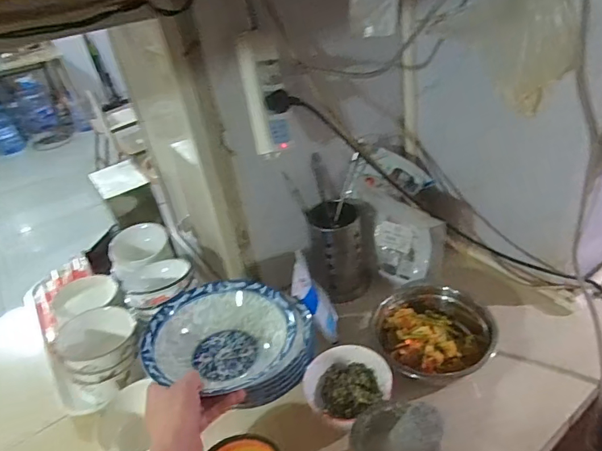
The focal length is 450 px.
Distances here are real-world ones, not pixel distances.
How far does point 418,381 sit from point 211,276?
19.40 inches

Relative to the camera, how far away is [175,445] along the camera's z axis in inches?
17.91

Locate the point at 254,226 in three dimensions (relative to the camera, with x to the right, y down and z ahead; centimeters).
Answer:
(-8.4, 0.2, 83.1)

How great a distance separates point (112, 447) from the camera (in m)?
0.669

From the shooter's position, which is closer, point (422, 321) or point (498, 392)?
point (498, 392)

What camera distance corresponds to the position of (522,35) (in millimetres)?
631

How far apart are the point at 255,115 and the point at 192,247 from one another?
18.41 inches

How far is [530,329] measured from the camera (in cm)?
77.0

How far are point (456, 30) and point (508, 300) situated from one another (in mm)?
496

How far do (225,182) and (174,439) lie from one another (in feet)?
1.363

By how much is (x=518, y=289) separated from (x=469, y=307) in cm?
17.0

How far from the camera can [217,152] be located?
0.730 m

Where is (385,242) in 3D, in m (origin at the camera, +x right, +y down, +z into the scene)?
(0.164, 0.033, 0.873)

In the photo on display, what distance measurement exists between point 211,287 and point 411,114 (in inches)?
20.60

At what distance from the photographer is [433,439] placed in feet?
1.567

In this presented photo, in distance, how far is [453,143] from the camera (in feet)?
2.943

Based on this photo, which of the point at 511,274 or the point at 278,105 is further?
the point at 511,274

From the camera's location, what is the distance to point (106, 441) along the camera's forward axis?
667mm

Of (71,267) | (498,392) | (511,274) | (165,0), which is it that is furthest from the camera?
(71,267)

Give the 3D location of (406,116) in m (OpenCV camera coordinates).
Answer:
(0.214, -0.222, 0.913)

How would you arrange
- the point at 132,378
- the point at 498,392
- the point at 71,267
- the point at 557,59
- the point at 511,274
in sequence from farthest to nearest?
1. the point at 71,267
2. the point at 511,274
3. the point at 132,378
4. the point at 498,392
5. the point at 557,59

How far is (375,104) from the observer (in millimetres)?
896

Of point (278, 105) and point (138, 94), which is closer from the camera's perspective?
point (278, 105)
